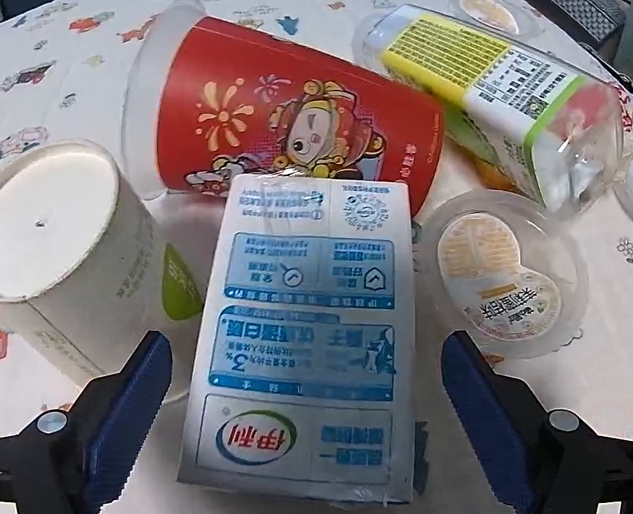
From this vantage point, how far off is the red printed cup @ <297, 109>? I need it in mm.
Approx. 140 mm
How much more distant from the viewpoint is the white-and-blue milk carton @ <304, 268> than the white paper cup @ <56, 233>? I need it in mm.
Approx. 41 mm
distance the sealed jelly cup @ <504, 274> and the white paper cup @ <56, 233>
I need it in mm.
Approx. 152 mm
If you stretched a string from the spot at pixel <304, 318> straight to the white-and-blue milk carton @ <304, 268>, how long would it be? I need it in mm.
Approx. 16 mm
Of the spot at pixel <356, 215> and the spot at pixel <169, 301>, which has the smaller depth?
The spot at pixel <169, 301>
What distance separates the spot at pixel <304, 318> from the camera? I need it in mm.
Approx. 123 mm
